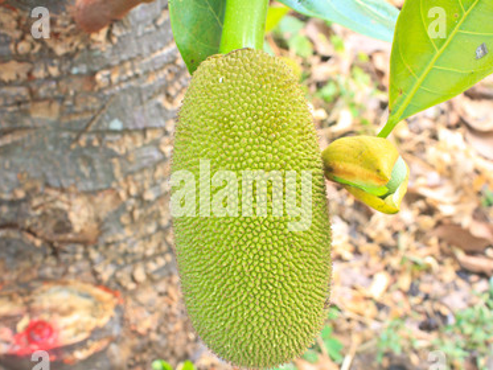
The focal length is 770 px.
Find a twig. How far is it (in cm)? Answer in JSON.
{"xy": [345, 369], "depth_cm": 135.5}
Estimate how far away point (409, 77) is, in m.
0.775
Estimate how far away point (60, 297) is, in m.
1.113
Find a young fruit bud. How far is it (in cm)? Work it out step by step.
Location: (369, 171)
Endpoints: (331, 144), (403, 194)
Apparent size = sqrt((403 - 331)^2 + (194 - 144)^2) = 88 px
Real size ≈ 8.4 cm
Depth = focal length * real size / apparent size = 770 * 8.4 / 88 = 73.5 cm
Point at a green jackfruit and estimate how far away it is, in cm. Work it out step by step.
Location: (245, 210)
Endpoints: (239, 52), (263, 366)
Apparent size = sqrt((263 - 239)^2 + (366 - 52)^2) = 315 px
Real size ≈ 29.9 cm
Depth = focal length * real size / apparent size = 770 * 29.9 / 315 = 73.1 cm
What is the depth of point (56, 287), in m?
1.112
